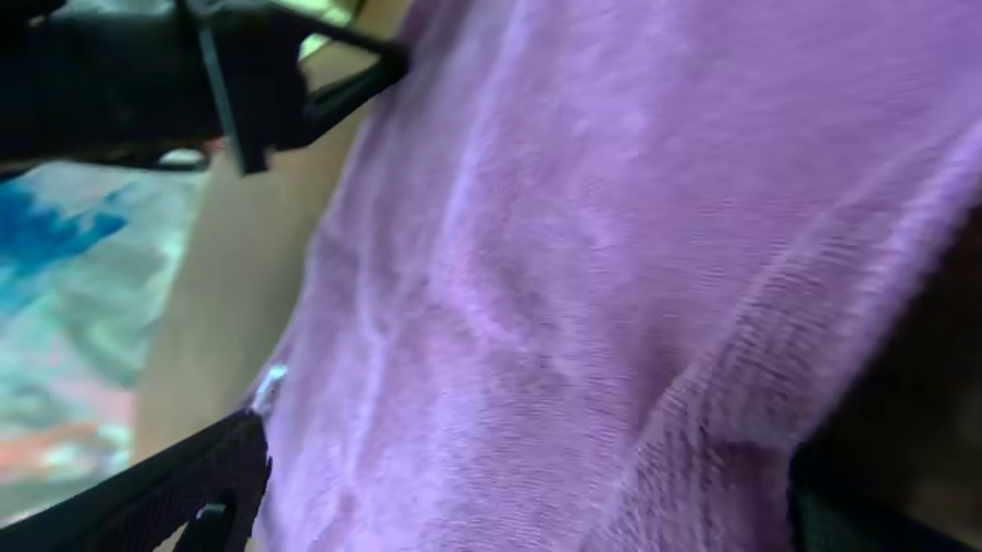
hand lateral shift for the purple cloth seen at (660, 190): 4.3cm right
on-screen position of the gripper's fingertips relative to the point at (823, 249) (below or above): below
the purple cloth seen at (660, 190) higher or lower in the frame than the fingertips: higher
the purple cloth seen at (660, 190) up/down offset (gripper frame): 3.9cm up
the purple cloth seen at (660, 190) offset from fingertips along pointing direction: 5.0cm
